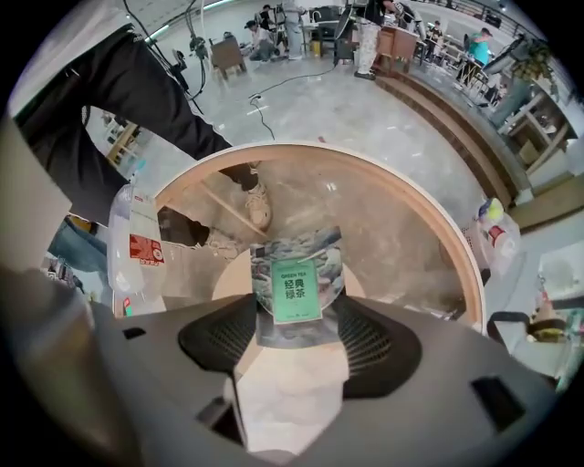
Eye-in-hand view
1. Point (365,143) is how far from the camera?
73.5 centimetres.
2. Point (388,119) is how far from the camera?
77.4 centimetres.
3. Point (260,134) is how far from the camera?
85.6 centimetres.
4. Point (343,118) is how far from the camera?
83.0 centimetres.
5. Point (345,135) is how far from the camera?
77.5 centimetres.
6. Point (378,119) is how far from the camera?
78.3 centimetres.
